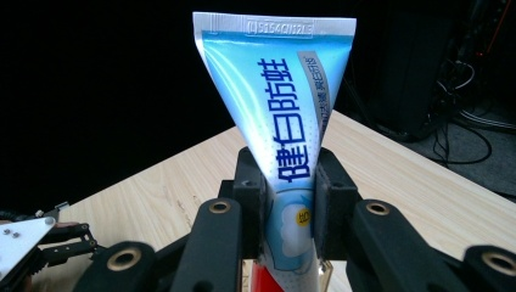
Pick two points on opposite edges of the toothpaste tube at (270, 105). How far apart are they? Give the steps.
Physical size ≈ 8.7 cm
Edge pixels: (263, 268), (274, 16)
Apparent size = √((274 − 263)² + (268 − 16)²) = 252 px
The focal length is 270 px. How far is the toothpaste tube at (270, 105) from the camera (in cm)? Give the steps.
Depth = focal length × physical size ÷ apparent size = 270 × 8.7 ÷ 252 = 9.3 cm
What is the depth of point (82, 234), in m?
0.307
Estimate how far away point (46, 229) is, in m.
0.240
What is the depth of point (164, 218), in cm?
37.4
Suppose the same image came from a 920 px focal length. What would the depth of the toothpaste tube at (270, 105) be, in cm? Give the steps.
Depth = focal length × physical size ÷ apparent size = 920 × 8.7 ÷ 252 = 31.8 cm
